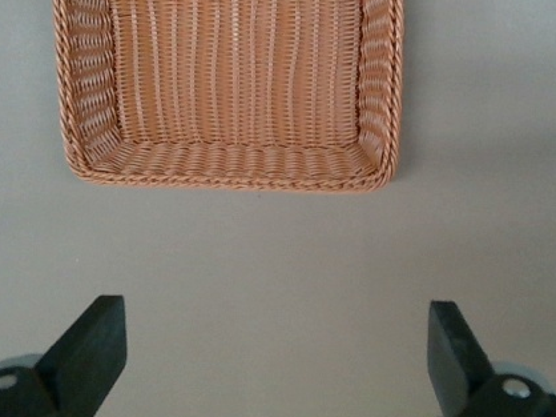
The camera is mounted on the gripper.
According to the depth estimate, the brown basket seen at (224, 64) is 0.570m from the camera.
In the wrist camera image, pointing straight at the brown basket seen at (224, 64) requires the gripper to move up.
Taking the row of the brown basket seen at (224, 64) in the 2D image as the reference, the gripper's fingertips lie below it.
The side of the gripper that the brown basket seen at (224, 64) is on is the left.
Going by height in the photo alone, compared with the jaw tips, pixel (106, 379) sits lower.
